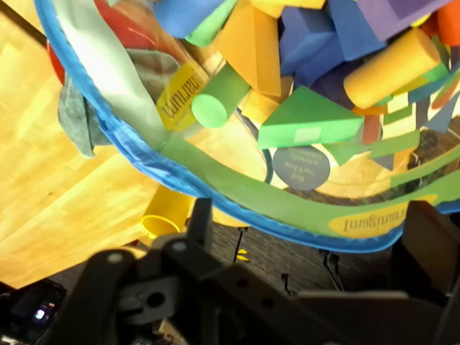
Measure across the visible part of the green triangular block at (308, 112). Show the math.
Real size ≈ 6.0 cm
Edge pixels: (306, 87), (311, 144)
Size in pixels = √((311 − 306)² + (144 − 87)²) = 57 px
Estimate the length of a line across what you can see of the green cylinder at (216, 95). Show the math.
Real size ≈ 3.9 cm
Edge pixels: (205, 85), (234, 111)
Size in pixels = √((234 − 205)² + (111 − 85)²) = 39 px
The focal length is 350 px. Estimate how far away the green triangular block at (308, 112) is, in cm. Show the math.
Distance = focal length × real size ÷ size in pixels = 350 × 6.0 ÷ 57 = 36.8 cm
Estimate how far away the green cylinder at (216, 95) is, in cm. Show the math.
Distance = focal length × real size ÷ size in pixels = 350 × 3.9 ÷ 39 = 35.0 cm
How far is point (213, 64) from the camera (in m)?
0.45
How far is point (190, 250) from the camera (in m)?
0.11
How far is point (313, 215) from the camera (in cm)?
33.4
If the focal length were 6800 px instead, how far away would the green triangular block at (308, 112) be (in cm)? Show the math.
Distance = focal length × real size ÷ size in pixels = 6800 × 6.0 ÷ 57 = 715.8 cm
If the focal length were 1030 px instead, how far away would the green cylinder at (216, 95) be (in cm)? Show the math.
Distance = focal length × real size ÷ size in pixels = 1030 × 3.9 ÷ 39 = 103.0 cm
